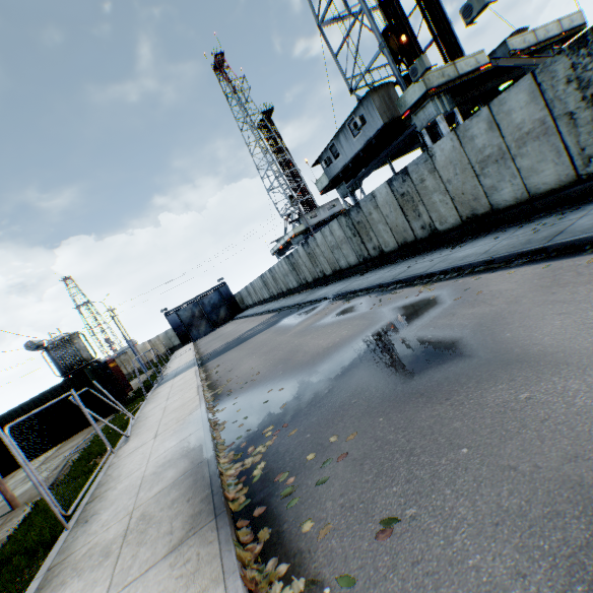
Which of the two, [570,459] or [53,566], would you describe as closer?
[570,459]

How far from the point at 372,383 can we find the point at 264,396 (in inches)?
127

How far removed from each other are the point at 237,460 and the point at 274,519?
1.97 meters

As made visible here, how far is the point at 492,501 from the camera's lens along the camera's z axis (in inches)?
96.8

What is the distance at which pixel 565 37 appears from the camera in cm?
1923

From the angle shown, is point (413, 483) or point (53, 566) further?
point (53, 566)

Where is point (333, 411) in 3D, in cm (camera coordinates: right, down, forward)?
(59, 187, 517)

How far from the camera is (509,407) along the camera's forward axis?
3.29 metres

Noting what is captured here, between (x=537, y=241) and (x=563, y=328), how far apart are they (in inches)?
161

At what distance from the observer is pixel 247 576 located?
9.45ft

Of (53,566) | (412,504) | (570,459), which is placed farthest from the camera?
(53,566)

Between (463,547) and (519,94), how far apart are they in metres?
10.4

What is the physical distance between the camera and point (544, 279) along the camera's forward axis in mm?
5724

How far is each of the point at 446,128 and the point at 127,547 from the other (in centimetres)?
1898

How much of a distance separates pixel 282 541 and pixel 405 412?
206cm

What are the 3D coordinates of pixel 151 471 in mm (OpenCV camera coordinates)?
(-2872, 3486, 6298)

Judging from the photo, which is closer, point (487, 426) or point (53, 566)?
point (487, 426)

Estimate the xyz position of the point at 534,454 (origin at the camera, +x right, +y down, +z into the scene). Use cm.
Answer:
(197, 131, 265)

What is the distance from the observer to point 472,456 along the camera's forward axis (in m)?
2.95

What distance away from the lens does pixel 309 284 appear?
2675 cm

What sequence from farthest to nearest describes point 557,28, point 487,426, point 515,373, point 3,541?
point 557,28 > point 3,541 > point 515,373 > point 487,426

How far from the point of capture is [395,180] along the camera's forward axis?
13.4m

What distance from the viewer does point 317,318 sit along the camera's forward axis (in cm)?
1386
